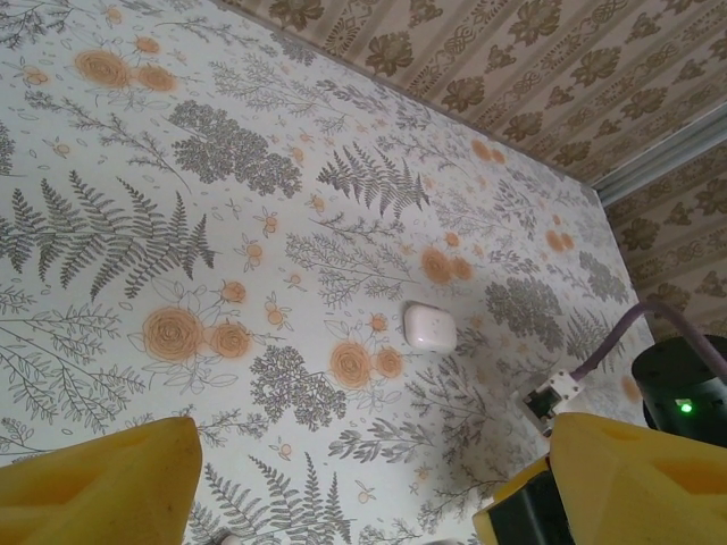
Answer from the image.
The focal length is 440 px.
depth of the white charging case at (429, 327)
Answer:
about 42.8 cm
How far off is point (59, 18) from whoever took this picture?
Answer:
about 36.7 cm
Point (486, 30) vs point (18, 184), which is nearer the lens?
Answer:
point (18, 184)
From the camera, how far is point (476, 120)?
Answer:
about 73.1 cm
